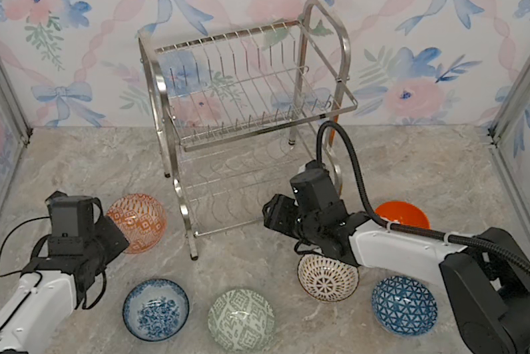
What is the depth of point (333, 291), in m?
0.94
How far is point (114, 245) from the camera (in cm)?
82.6
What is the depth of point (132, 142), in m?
1.20
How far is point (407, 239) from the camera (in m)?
0.63
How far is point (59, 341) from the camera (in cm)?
89.9
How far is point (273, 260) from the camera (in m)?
1.00
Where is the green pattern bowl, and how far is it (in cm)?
(246, 327), 90.5 cm
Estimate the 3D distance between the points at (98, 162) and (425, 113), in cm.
79.9
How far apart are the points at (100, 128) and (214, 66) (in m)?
0.33
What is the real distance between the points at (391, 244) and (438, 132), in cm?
68.0
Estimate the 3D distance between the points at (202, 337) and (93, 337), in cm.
19.7
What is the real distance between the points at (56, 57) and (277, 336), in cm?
75.8
